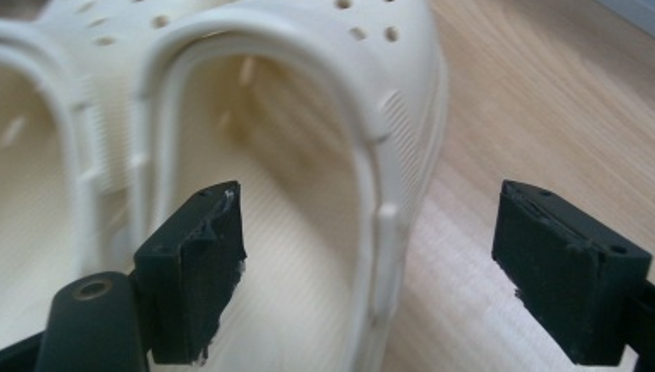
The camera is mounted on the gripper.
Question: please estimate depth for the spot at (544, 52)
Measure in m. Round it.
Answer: About 0.21m.

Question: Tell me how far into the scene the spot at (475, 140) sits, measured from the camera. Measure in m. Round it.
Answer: About 0.19m.

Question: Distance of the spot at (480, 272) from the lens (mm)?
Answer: About 168mm.

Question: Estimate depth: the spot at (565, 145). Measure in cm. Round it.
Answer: About 19cm.

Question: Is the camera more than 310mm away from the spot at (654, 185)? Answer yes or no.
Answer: No.

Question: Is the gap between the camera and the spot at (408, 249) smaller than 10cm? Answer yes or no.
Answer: No.

